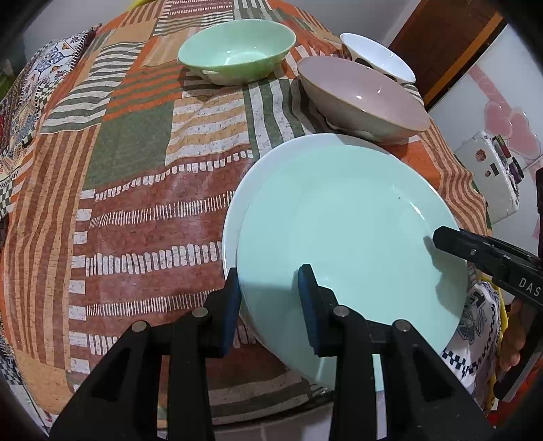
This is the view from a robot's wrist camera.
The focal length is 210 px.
From the pale plate at pixel 235,217 to the mint green bowl at pixel 237,50 it is 0.258 m.
The pinkish-grey bowl at pixel 363,95 and the mint green plate at pixel 345,237 are 0.197 m apart.
Depth comparison of the pinkish-grey bowl at pixel 363,95 and the mint green plate at pixel 345,237: the farther is the pinkish-grey bowl.
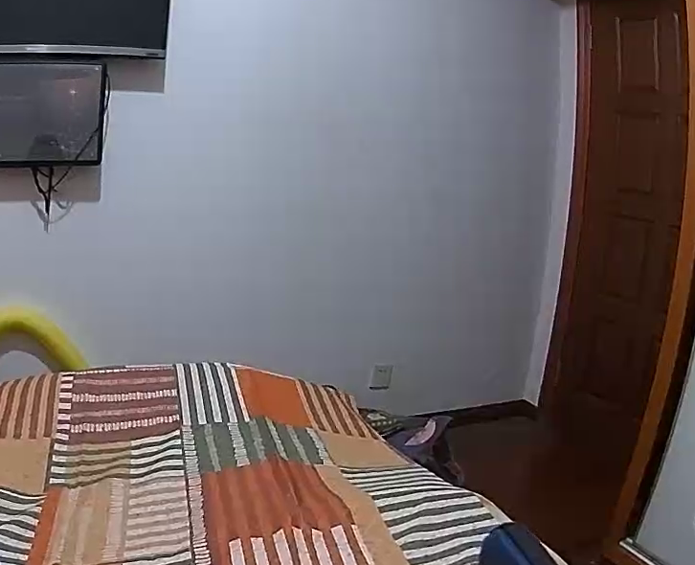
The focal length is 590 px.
From the surface at 108,107 to the striped blanket at pixel 144,506 it is 1.227 m.
The surface at 605,55 and the surface at 137,237 are 2.003 m apart.
Depth comparison of the surface at 518,394 and the striped blanket at pixel 144,506: the farther is the surface at 518,394.
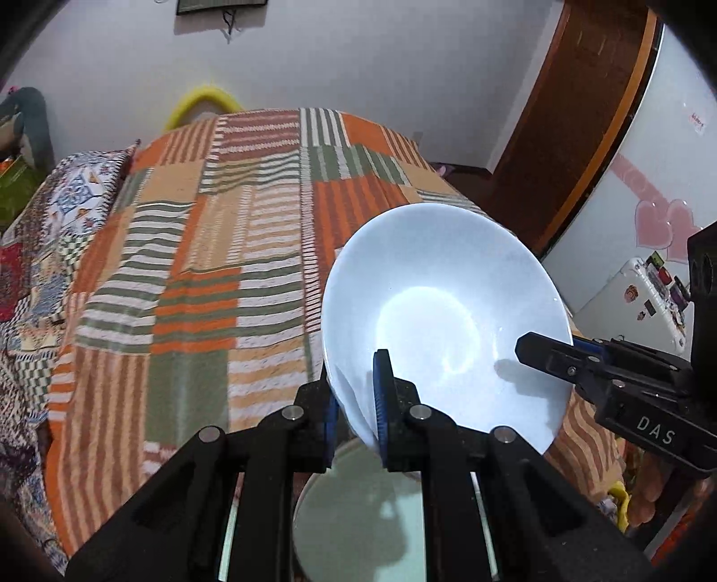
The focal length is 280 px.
From the pale green plate at pixel 359,515 to the surface at 165,423 it is 0.204 m.
The white bowl at pixel 442,313 and the surface at 400,174 are 0.428 m apart.
Depth comparison of the pale green plate at pixel 359,515 and the surface at 400,174: the farther is the surface at 400,174.
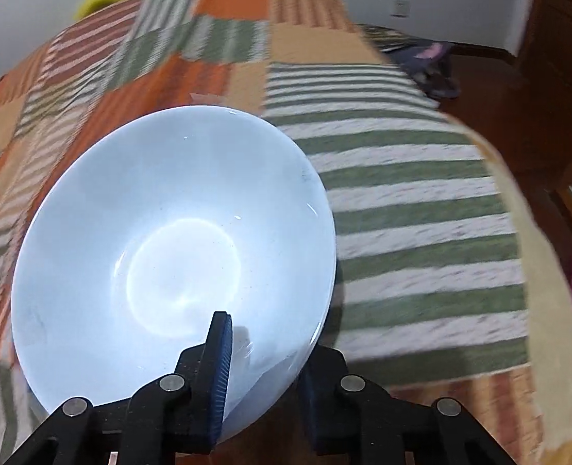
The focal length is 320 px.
From the surface at 300,233 to the white bowl at pixel 174,260 it is 0.067 m.
The floor at pixel 500,95 and the surface at 12,381 are 1.845 m apart.
Depth comparison of the floor at pixel 500,95 and the white bowl at pixel 174,260: the farther is the floor.
